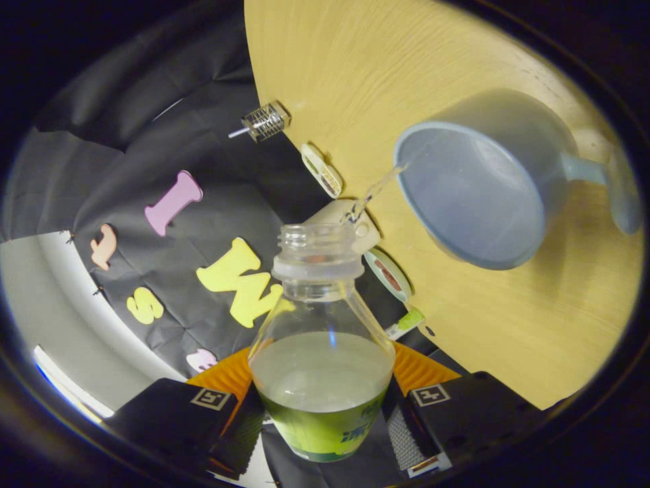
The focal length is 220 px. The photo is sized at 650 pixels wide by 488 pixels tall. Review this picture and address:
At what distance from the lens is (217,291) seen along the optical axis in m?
0.752

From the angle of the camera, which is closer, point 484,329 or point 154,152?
point 484,329

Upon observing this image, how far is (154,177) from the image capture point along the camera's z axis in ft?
2.131

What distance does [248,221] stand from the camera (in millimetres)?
719

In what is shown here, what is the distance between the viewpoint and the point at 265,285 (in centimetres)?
77.6

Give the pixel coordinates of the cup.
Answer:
[472, 193]

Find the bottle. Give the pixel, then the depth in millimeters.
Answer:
(321, 352), 75 millimeters

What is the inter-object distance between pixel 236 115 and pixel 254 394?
882 millimetres

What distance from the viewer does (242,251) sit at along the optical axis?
29.16 inches

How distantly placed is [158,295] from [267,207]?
0.668m

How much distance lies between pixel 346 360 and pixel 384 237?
1.551ft

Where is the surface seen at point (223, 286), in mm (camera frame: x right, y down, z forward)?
(-390, 186, 764)

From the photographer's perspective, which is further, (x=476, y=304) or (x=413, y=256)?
(x=413, y=256)

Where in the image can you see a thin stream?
(372, 193)

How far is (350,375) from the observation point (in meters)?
0.071

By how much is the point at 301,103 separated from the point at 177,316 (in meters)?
1.004

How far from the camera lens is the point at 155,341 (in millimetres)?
740

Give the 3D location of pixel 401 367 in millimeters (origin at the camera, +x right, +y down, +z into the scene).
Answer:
(40, 73, 90)

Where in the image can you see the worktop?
(514,324)

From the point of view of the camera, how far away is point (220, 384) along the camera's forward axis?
0.242ft

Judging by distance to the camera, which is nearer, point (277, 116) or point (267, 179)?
point (277, 116)
